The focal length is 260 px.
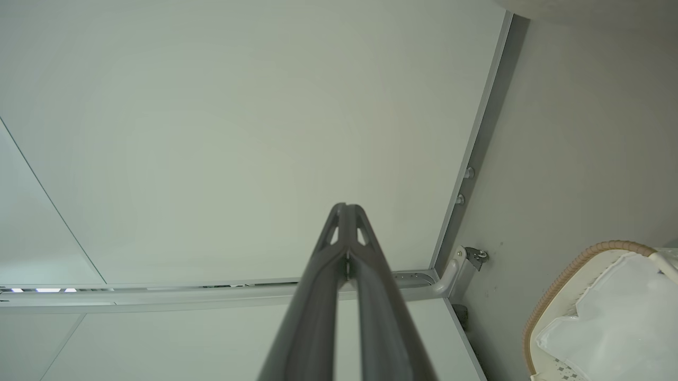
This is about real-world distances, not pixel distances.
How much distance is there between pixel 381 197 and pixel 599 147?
483 millimetres

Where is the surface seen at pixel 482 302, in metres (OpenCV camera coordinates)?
(0.431, 0.339, 0.770)

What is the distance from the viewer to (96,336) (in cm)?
67.9

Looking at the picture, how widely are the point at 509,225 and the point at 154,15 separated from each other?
930mm

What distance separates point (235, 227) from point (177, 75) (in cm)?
42.7

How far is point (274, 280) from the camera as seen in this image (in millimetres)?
913

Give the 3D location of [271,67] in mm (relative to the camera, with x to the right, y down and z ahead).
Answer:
(-149, -271, 573)

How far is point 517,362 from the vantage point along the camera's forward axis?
62.5cm

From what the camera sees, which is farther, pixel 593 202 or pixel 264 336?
pixel 264 336

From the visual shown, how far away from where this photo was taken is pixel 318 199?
0.764 metres

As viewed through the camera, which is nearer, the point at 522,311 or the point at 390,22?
the point at 390,22

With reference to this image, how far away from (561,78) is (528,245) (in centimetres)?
36.7

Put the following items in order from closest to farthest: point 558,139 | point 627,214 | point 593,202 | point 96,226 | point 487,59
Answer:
point 627,214 → point 593,202 → point 558,139 → point 487,59 → point 96,226

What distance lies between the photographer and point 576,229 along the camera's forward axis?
1.571 ft

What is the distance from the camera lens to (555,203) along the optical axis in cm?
52.4

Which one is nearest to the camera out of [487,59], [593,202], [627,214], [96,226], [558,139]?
[627,214]

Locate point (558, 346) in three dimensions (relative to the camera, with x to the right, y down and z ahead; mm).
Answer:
(350, 250, 397)

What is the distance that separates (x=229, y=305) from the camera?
786mm

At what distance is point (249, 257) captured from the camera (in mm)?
844

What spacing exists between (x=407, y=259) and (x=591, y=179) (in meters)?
0.589

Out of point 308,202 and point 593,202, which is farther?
point 308,202

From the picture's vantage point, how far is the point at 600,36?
0.417m

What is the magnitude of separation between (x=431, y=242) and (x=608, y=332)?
54.0 cm
